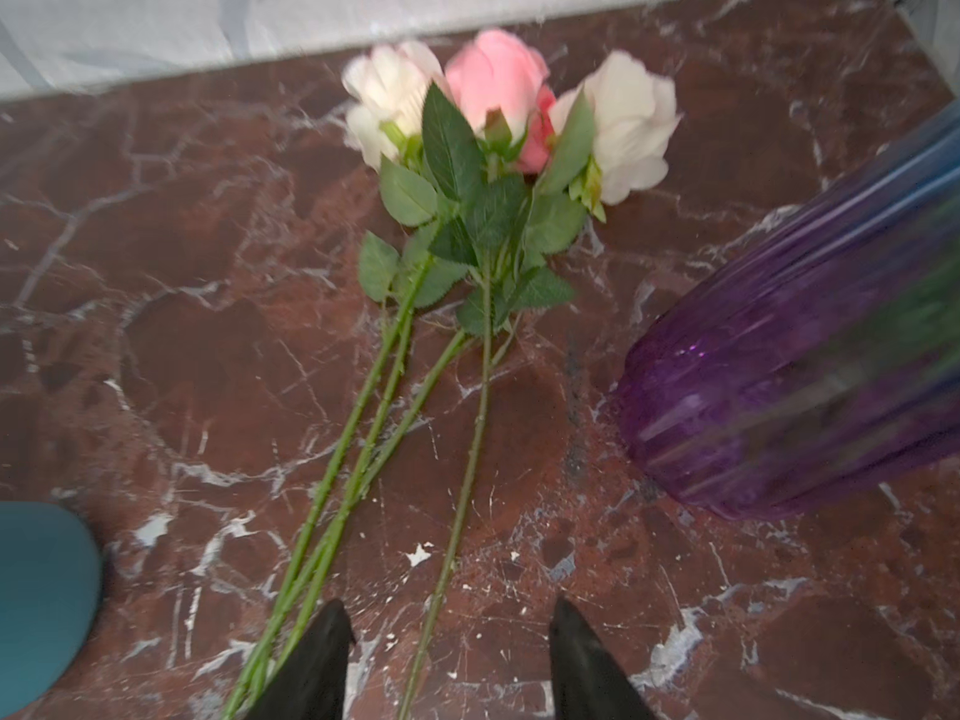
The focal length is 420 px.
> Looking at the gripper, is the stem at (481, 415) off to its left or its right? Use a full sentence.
To bring the tool in line with the stem at (481, 415), nudge it right.
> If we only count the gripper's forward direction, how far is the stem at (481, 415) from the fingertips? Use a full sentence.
In the pointing direction, the distance still to close between the jaws and the stem at (481, 415) is 0.146 m.
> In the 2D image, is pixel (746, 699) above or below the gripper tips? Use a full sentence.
In the 2D image, pixel (746, 699) is below the gripper tips.
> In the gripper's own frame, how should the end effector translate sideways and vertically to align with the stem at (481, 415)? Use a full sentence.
In the end effector's frame, pointing the fingers straight at the stem at (481, 415) calls for a shift of 0.025 m to the right and 0.040 m down.
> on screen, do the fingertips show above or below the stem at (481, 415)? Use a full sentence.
The fingertips appear below the stem at (481, 415) in the picture.
